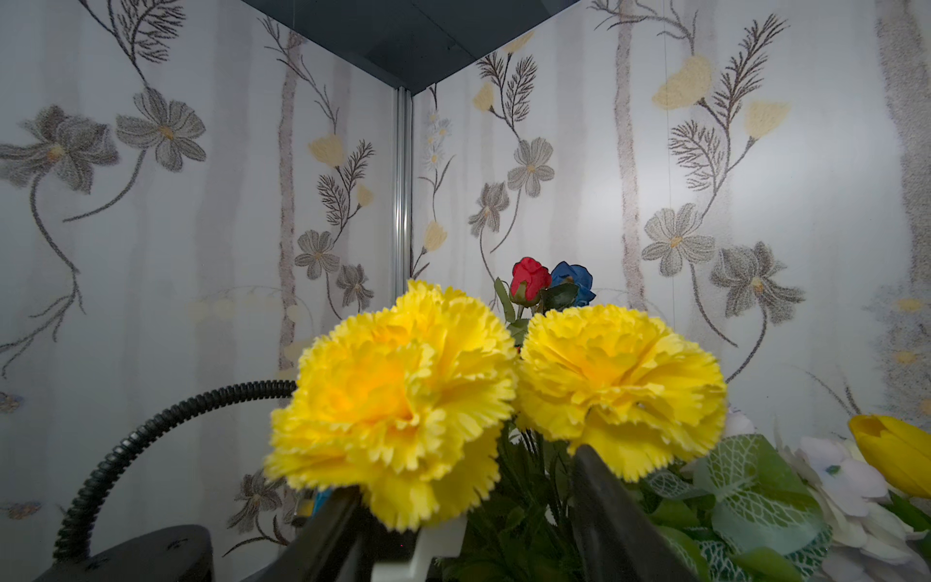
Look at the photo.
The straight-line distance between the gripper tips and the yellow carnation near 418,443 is 29 mm.
